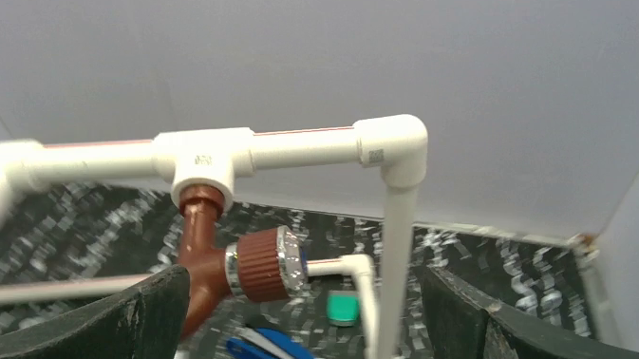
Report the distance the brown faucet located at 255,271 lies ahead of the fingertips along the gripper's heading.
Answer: 2.9 centimeters
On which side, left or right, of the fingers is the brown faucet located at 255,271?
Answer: left
